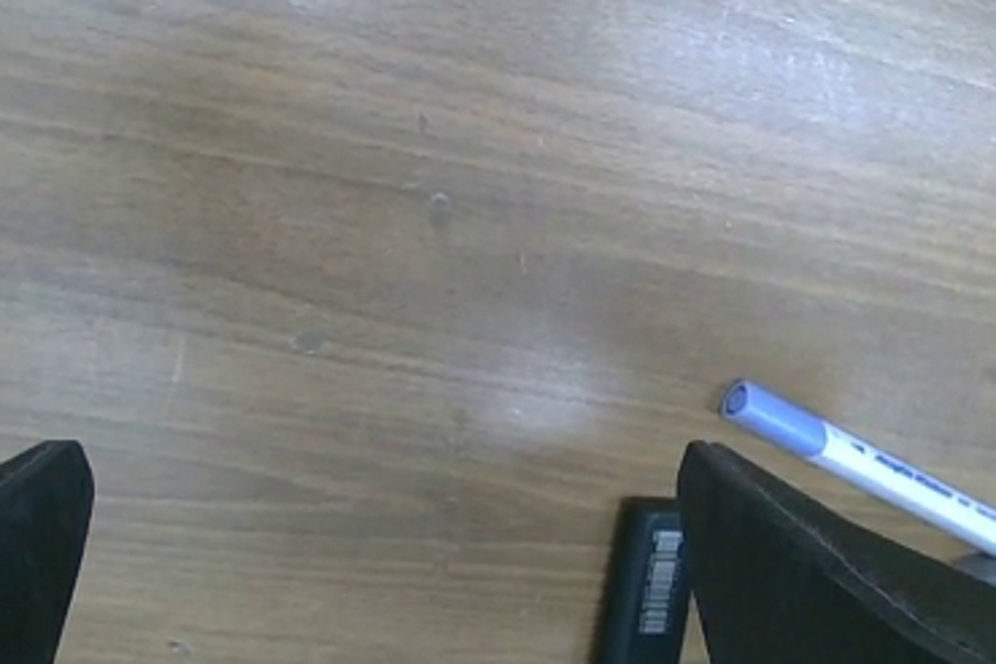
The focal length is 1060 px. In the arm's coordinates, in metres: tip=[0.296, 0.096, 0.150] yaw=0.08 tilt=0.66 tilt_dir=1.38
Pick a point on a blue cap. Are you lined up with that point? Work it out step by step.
Blue cap: pixel (751, 406)
Where the gripper would land if it went straight down: (297, 283)
Gap right in the picture ≈ 0.127 m
Gap up in the picture ≈ -0.040 m
Picture right, in the arm's axes = (cos(yaw), sin(yaw)) = (cos(0.08), sin(0.08)) = (0.997, 0.080)
Picture up, in the arm's axes = (-sin(yaw), cos(yaw)) = (-0.080, 0.997)
Move = gap right × picture right + gap up × picture up = 0.127 × (0.997, 0.080) + (-0.040) × (-0.080, 0.997) = (0.130, -0.030) m
Goal = tip + move = (0.296, 0.096) + (0.130, -0.030) = (0.426, 0.066) m
Distance to move = √(0.130² + (-0.030)²) = 0.133 m
Lined up (within 0.02 m)? 0.133 ≥ 0.02, so no
